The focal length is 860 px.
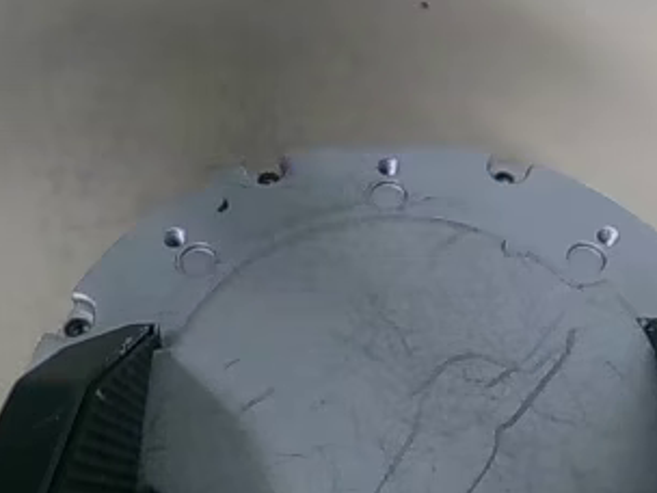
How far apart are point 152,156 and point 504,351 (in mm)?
83

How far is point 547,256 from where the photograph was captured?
0.110 meters

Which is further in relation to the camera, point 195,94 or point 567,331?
point 195,94

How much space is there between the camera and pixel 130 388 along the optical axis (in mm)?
90

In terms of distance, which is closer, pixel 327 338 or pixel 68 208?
pixel 327 338

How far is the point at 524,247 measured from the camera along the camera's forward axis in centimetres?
11.0

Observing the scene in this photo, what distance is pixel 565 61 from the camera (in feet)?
0.557

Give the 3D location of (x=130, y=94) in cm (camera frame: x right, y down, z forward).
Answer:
(-3.8, -2.9, 16.3)

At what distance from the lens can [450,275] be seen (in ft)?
0.345

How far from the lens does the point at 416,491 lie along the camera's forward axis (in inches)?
3.48

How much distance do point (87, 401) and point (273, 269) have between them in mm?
35

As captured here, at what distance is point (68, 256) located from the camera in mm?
145

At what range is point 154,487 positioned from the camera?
0.089 m

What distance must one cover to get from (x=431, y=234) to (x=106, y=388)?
47 mm

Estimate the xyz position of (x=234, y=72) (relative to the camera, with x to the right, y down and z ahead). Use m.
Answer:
(-0.018, -0.034, 0.167)

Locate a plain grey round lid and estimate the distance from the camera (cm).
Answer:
(418, 450), 9.1 cm

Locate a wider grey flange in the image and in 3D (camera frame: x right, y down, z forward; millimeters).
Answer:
[353, 197], at (3, -7, 117)

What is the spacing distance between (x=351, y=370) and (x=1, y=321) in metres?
0.070
